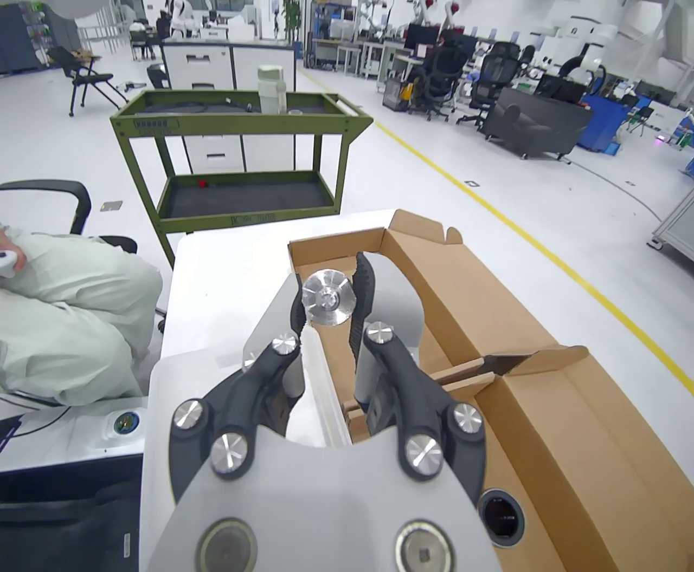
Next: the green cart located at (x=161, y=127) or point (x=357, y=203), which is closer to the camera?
green cart located at (x=161, y=127)

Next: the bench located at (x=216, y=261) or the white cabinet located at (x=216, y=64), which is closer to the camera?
bench

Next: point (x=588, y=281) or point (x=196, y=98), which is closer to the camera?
point (x=196, y=98)

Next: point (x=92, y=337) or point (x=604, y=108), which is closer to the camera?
point (x=92, y=337)

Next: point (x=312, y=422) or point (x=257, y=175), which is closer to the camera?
point (x=312, y=422)

